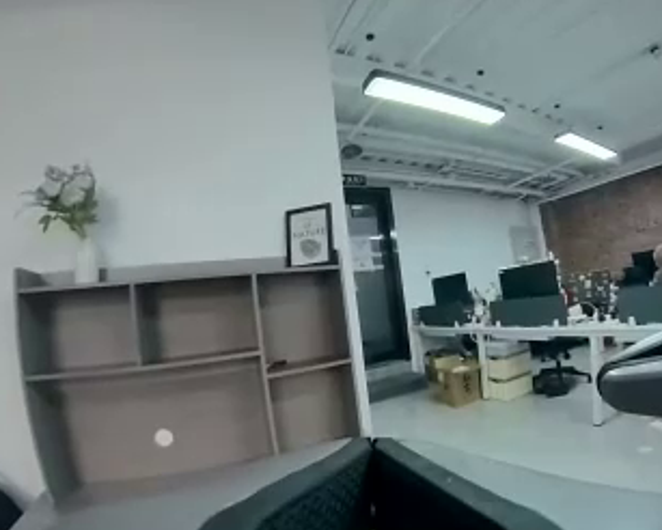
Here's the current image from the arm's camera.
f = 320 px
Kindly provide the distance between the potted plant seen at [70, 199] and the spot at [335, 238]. 31.3 in.
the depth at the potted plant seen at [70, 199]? 28.6 in.
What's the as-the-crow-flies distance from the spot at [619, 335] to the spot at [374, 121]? 108.3 in.
